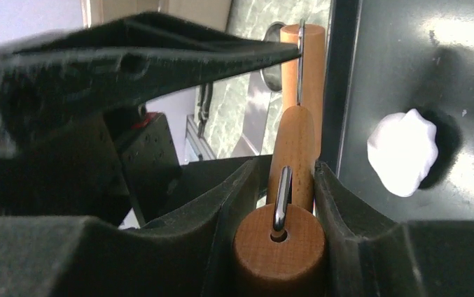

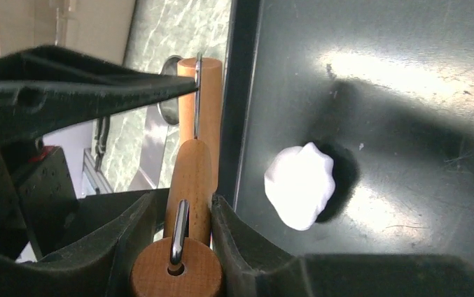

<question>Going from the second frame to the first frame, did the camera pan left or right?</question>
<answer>left</answer>
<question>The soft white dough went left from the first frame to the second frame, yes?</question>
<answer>yes</answer>
